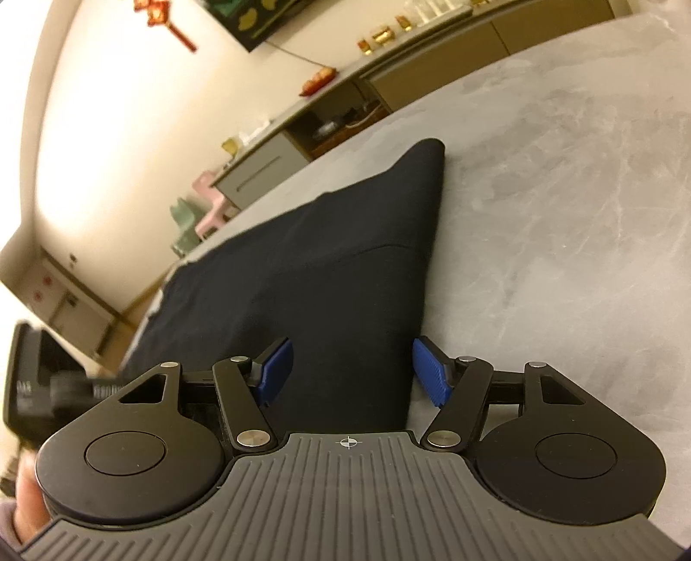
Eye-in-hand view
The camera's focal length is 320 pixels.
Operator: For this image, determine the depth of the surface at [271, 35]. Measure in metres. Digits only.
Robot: 1.31
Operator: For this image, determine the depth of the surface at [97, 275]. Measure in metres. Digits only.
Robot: 3.71
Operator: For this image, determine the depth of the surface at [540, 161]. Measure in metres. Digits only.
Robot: 0.20
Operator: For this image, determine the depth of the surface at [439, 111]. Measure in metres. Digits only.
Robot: 0.36
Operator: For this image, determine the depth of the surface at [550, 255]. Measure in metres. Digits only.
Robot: 0.16
